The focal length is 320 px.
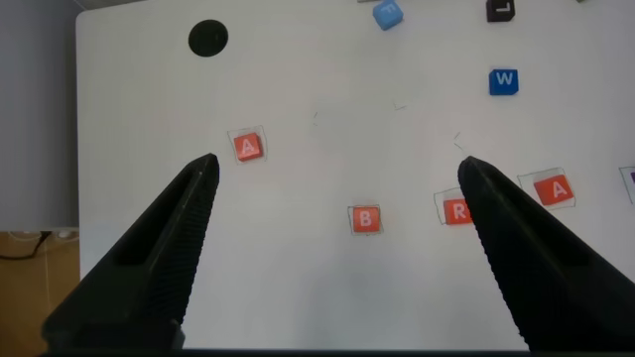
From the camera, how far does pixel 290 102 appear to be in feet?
1.426

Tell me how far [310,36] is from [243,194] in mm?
239

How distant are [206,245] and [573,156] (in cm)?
47.9

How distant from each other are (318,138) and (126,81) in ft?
0.956

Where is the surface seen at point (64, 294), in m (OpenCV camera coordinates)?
(-0.860, 0.407, 1.106)

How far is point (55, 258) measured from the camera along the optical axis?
1128 mm

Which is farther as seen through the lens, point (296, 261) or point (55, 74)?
point (55, 74)

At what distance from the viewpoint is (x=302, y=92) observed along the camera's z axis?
436 millimetres

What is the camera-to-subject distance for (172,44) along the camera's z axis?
0.462 metres

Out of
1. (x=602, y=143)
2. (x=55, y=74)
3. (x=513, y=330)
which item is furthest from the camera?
(x=55, y=74)

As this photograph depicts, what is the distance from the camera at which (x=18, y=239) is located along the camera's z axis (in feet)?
3.769

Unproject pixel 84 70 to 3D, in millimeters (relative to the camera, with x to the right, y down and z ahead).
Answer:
(-333, -157, 467)

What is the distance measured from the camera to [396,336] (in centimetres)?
37.8

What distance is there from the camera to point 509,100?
415 millimetres

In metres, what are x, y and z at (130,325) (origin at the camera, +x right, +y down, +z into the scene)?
(-0.036, 0.030, 0.064)

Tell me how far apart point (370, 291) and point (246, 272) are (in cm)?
15.5

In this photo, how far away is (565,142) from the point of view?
402 mm

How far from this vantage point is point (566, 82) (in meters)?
0.414

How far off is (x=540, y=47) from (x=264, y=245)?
449 mm

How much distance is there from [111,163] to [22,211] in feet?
0.372

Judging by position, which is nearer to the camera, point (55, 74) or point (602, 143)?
point (602, 143)

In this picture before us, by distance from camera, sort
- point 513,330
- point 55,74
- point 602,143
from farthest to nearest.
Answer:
point 55,74
point 602,143
point 513,330
